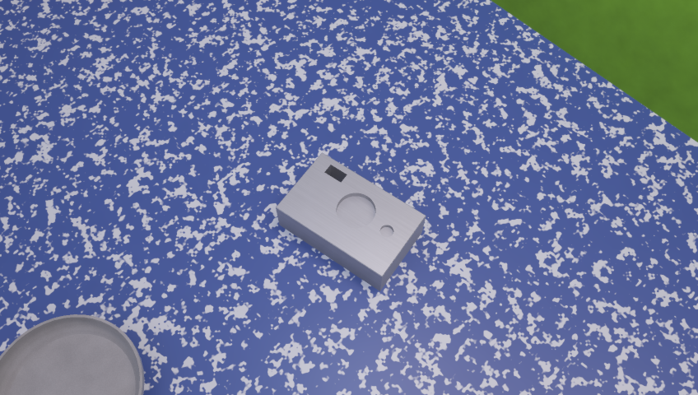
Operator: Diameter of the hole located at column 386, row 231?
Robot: Roughly 11 mm
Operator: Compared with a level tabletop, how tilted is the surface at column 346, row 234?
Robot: Roughly 0°
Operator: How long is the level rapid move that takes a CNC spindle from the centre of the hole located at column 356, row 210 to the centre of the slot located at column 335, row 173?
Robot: Roughly 38 mm
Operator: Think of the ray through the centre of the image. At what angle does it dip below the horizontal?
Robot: Roughly 62°
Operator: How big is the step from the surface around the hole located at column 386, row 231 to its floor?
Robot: Roughly 4 mm
